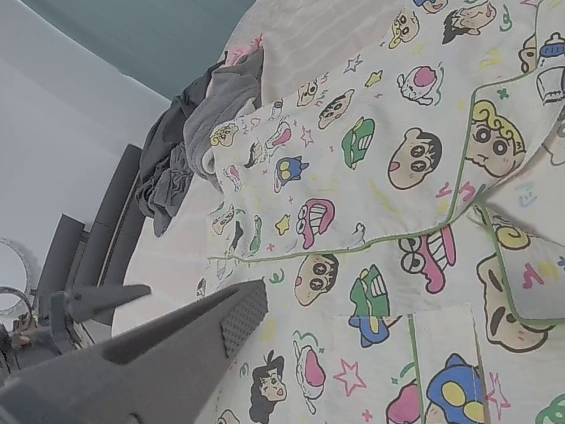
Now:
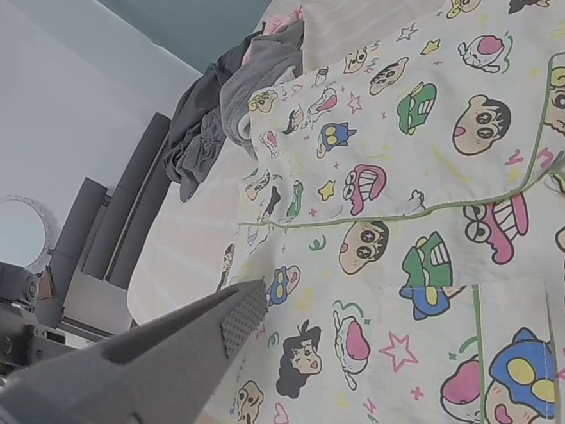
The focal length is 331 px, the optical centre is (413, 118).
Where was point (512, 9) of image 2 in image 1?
[446, 39]
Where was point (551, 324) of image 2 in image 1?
[479, 349]
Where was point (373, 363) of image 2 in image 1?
[328, 389]
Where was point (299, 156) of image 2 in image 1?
[258, 190]
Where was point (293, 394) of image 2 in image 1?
[264, 420]
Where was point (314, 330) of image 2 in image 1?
[278, 360]
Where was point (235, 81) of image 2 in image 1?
[198, 115]
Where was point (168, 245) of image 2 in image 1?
[145, 281]
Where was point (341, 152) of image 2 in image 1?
[295, 187]
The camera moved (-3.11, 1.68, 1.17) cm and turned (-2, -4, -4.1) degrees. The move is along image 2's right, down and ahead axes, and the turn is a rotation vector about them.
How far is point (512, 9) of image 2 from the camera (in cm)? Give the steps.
Match in image 1: (446, 39)
Lens distortion: too large to triangulate
Depth by eye ≈ 27.0 cm
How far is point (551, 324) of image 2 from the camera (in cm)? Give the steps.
Match in image 1: (479, 349)
Lens distortion: too large to triangulate
Depth by eye ≈ 13.6 cm
